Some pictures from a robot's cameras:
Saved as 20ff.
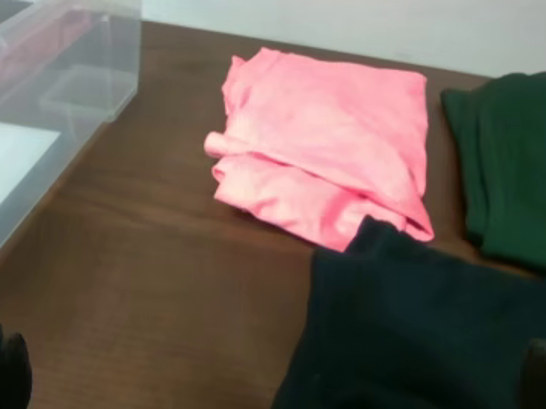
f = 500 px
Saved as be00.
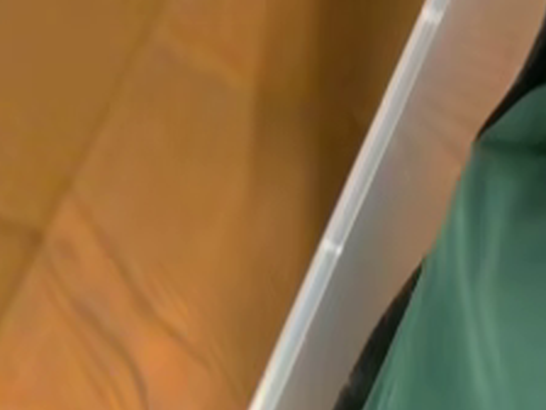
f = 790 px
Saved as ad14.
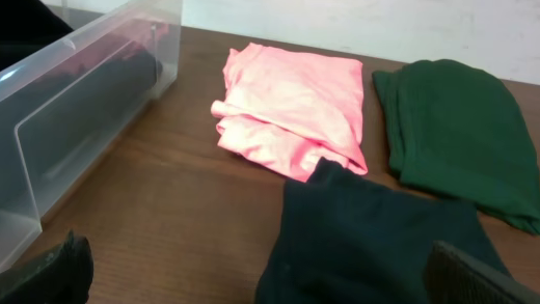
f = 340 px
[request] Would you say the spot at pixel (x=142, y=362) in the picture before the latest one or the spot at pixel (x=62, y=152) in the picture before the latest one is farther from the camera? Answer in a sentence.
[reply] Of the spot at pixel (x=142, y=362) in the picture before the latest one and the spot at pixel (x=62, y=152) in the picture before the latest one, the camera is farther from the spot at pixel (x=62, y=152) in the picture before the latest one.
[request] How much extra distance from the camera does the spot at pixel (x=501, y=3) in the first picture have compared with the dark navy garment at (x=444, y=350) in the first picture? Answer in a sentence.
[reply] The distance from the camera to the spot at pixel (x=501, y=3) in the first picture exceeds that to the dark navy garment at (x=444, y=350) in the first picture by 11.4 inches.
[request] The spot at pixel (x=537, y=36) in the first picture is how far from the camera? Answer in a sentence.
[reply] The spot at pixel (x=537, y=36) in the first picture has a depth from the camera of 21.8 inches.
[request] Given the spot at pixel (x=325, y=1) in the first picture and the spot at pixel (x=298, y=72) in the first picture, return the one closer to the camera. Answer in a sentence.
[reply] In the depth comparison of the spot at pixel (x=325, y=1) in the first picture and the spot at pixel (x=298, y=72) in the first picture, the closer one is the spot at pixel (x=298, y=72) in the first picture.
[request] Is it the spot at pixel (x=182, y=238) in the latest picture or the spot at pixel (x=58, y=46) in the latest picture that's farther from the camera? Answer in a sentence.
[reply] When the spot at pixel (x=182, y=238) in the latest picture and the spot at pixel (x=58, y=46) in the latest picture are compared by camera distance, the farther is the spot at pixel (x=182, y=238) in the latest picture.
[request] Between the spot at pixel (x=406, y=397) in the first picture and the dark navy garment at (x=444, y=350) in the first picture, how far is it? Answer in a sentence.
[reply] The segment joining the dark navy garment at (x=444, y=350) in the first picture and the spot at pixel (x=406, y=397) in the first picture has a length of 1.5 inches.
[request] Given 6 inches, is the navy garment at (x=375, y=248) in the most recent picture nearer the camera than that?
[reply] no
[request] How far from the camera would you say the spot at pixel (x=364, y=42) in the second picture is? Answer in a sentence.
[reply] The spot at pixel (x=364, y=42) in the second picture sits 20.9 inches from the camera.
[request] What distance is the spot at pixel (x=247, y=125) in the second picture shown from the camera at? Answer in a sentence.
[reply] Looking through the camera, the spot at pixel (x=247, y=125) in the second picture shown is about 24.6 inches away.
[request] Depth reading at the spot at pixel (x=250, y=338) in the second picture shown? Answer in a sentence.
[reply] From where the picture was taken, the spot at pixel (x=250, y=338) in the second picture shown is about 20.3 inches away.
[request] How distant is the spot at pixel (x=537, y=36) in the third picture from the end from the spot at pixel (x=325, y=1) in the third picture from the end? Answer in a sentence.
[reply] A straight line from the spot at pixel (x=325, y=1) in the third picture from the end to the spot at pixel (x=537, y=36) in the third picture from the end would be 9.7 inches long.
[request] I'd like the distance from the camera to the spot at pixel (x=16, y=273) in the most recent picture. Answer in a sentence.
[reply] The z-distance from the camera to the spot at pixel (x=16, y=273) in the most recent picture is 2.7 inches.
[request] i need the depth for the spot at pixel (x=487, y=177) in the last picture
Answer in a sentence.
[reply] Looking through the camera, the spot at pixel (x=487, y=177) in the last picture is about 12.8 inches away.
